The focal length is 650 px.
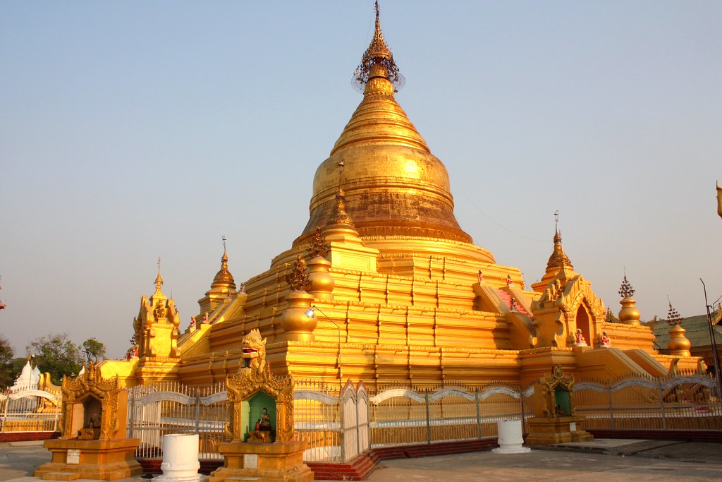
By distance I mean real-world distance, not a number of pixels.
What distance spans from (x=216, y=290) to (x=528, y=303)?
1761 centimetres

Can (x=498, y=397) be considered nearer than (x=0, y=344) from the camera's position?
Yes

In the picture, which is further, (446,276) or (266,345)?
(446,276)

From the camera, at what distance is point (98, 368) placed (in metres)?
13.1

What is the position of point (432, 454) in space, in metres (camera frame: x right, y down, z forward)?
(1.59, 4.74, 14.50)

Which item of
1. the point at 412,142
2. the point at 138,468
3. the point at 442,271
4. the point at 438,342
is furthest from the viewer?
the point at 412,142

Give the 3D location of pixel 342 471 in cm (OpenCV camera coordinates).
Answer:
(-32, 389, 1104)

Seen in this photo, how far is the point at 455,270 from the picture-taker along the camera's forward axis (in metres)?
27.0

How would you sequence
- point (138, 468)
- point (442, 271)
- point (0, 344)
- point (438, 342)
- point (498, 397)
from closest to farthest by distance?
point (138, 468), point (498, 397), point (438, 342), point (442, 271), point (0, 344)

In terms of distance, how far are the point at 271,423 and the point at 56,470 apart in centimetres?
429

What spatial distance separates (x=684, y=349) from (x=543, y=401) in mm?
12622

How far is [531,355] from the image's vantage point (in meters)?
21.6

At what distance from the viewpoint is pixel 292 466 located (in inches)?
412

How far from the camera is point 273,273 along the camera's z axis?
27.6 metres

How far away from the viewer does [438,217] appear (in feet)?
98.5

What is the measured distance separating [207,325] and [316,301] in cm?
694

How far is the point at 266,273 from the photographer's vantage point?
93.0ft

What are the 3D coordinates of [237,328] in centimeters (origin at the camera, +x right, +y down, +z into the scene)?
(-450, 320, 2391)

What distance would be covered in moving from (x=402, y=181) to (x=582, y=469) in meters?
20.0

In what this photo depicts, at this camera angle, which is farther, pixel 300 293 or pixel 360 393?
pixel 300 293

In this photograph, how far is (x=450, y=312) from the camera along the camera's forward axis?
23.2 m

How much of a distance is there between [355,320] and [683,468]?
11825mm

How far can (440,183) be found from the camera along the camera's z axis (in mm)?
31781
